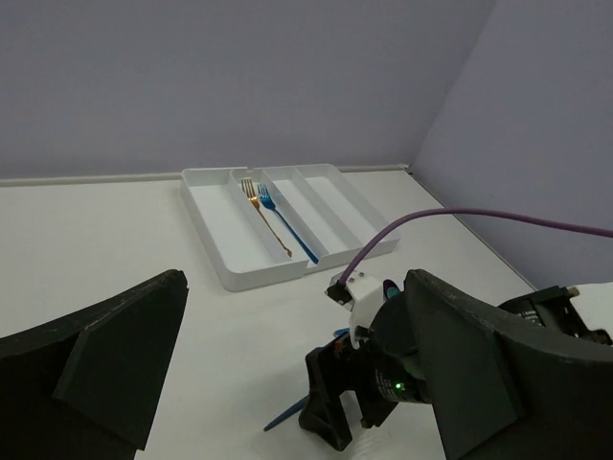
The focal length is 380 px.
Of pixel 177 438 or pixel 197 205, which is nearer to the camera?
pixel 177 438

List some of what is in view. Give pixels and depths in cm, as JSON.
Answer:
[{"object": "tray", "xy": [225, 264], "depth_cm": 54.1}]

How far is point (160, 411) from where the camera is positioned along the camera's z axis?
402 mm

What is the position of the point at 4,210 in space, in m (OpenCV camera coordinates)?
(-0.448, -0.037, 0.545)

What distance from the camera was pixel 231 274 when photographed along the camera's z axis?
538 millimetres

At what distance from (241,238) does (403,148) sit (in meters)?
0.583

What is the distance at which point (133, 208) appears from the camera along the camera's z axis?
62.8 centimetres

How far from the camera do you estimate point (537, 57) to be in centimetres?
77.1

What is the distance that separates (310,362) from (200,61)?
20.68 inches

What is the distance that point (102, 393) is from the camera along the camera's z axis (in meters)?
0.094

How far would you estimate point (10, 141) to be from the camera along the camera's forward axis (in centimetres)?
57.4

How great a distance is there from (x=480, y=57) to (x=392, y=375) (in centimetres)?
83.1

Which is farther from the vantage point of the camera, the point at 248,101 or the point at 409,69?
the point at 409,69

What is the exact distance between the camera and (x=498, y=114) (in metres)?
0.856

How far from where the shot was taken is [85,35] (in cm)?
52.9

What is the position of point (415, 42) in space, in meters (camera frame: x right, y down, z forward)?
(0.228, -0.415, 0.801)

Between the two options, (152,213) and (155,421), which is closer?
(155,421)

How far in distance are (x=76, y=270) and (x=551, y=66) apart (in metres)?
0.931
